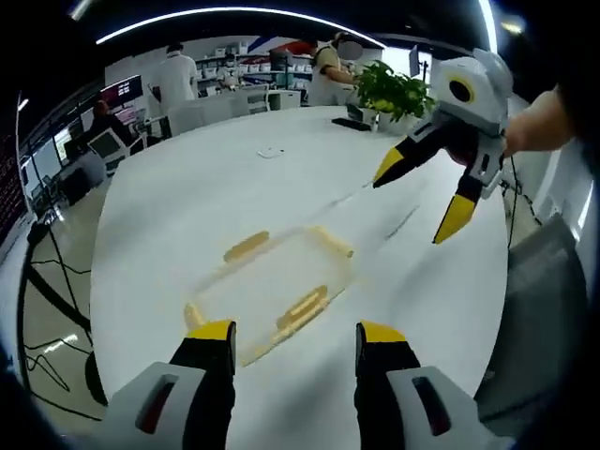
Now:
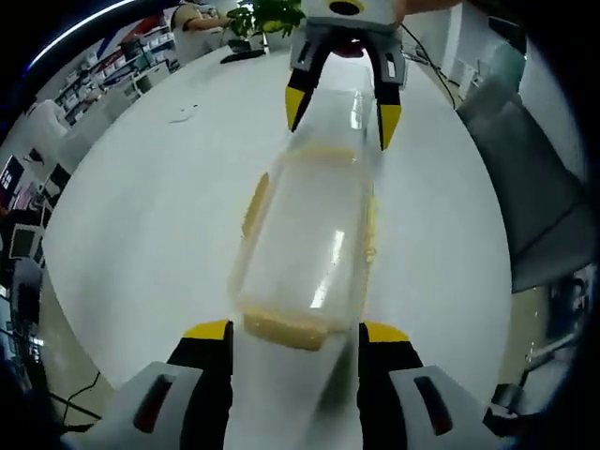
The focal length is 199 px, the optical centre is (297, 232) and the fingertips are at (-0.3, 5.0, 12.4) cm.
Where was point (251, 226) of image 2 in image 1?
[234, 258]
